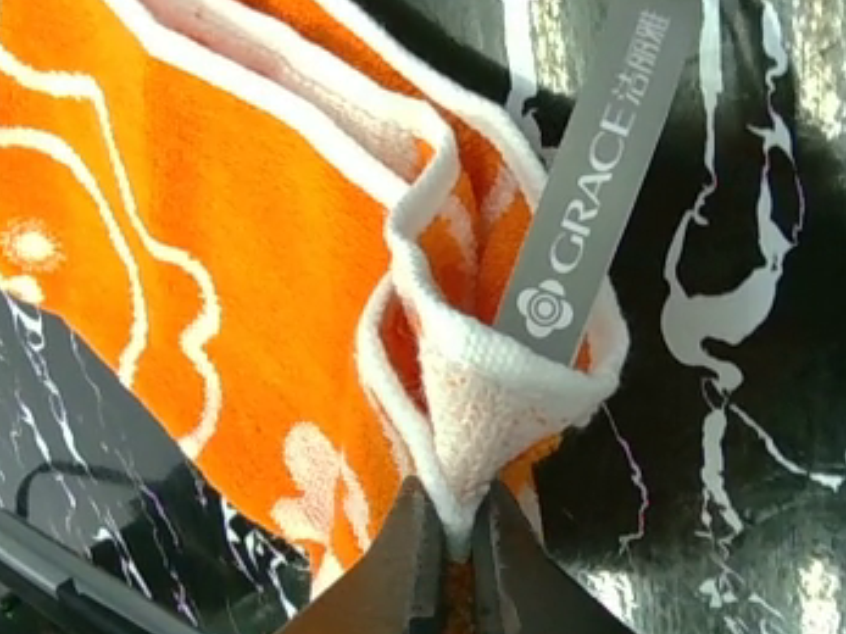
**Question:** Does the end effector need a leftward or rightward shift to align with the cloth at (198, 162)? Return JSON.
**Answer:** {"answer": "left"}

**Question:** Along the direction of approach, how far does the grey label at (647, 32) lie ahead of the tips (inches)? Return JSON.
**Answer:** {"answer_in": 1.9}

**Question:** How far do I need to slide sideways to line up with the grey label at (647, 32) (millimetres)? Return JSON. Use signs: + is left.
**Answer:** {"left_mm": -28}

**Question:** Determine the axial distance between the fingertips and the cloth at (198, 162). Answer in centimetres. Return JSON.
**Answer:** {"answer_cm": 8.6}

